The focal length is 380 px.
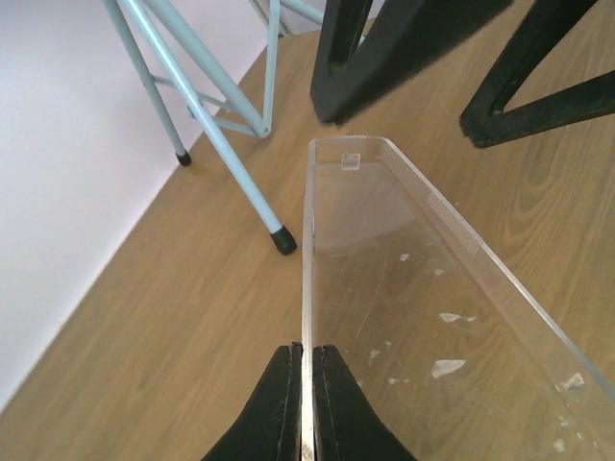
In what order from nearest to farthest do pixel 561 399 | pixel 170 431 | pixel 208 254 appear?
pixel 561 399, pixel 170 431, pixel 208 254

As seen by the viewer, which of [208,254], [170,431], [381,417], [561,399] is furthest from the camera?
[208,254]

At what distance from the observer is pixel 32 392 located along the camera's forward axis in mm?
477

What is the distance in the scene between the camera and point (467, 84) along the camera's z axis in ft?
1.218

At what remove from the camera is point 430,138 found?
1.175ft

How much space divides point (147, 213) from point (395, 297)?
0.423 m

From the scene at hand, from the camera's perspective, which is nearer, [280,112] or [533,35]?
[533,35]

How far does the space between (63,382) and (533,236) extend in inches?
20.63

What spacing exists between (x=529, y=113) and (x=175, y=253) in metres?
0.428

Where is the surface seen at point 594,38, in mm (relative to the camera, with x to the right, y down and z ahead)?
(248, -168, 322)

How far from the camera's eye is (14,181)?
18.94 inches

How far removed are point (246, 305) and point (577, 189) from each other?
0.287 metres

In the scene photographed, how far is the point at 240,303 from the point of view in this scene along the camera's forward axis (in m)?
0.371

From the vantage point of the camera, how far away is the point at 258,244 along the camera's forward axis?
405 mm

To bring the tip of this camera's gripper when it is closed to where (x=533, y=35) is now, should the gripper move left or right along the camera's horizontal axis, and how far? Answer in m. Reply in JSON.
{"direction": "right", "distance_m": 0.079}

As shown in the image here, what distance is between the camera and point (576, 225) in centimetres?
25.0

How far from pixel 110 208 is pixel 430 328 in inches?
19.84

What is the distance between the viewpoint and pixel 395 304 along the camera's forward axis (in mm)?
289

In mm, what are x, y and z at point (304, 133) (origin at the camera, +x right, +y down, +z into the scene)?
(-2, -125, 470)

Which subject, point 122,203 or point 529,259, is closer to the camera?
point 529,259

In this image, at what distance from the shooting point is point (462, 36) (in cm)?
7.1

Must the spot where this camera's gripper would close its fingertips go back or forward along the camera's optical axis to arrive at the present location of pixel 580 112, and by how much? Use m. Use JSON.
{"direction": "forward", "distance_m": 0.025}

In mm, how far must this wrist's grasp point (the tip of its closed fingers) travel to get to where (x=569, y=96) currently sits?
121

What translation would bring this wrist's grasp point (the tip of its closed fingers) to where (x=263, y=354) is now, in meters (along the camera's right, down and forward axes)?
(-0.037, 0.070, 0.230)

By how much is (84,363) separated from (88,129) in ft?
1.046

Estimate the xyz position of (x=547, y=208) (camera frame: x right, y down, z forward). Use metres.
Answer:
(0.171, -0.018, 0.266)

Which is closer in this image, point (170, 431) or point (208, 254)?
point (170, 431)
